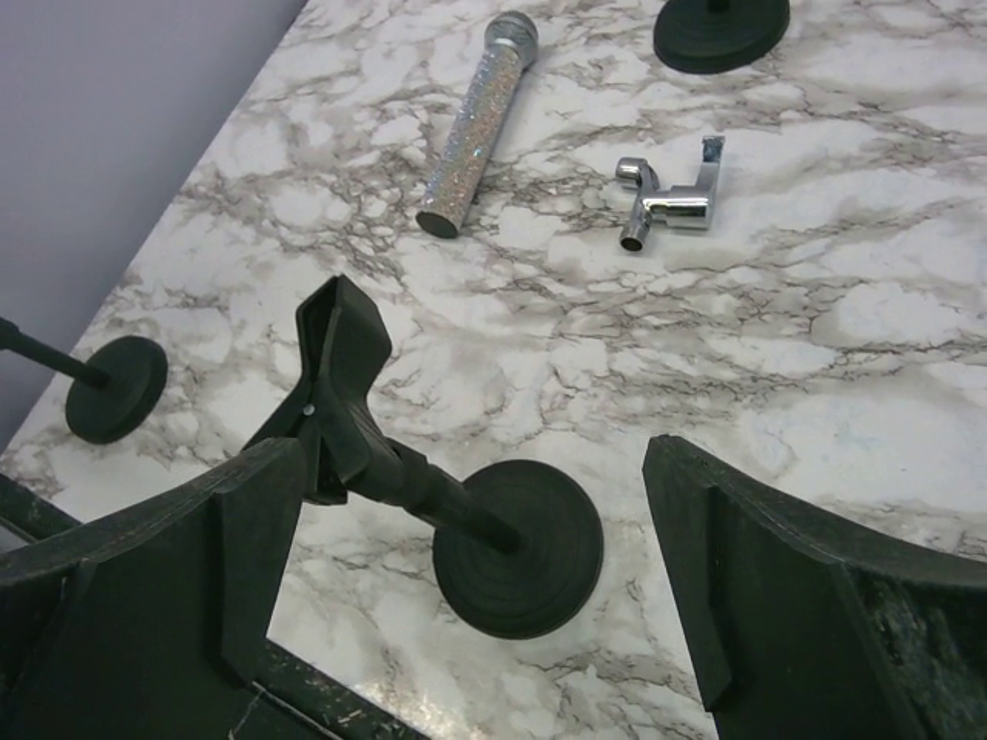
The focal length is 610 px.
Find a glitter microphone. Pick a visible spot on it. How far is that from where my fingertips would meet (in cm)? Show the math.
Where the fingertips would meet: at (472, 453), depth: about 14.9 cm
Glitter microphone: at (512, 34), depth: about 54.7 cm
Ahead = object depth - fingertip depth = 54.7 - 14.9 = 39.8 cm
Right of the fingertips: about 2.0 cm
Down from the fingertips: about -32.8 cm
Total distance = sqrt(ahead^2 + right^2 + down^2) = sqrt(39.8^2 + 2.0^2 + (-32.8)^2) = 51.6 cm
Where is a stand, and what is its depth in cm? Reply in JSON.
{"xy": [117, 386], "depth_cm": 56.1}
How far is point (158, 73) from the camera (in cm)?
69.2
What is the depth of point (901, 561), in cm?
7.0
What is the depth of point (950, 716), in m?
0.06
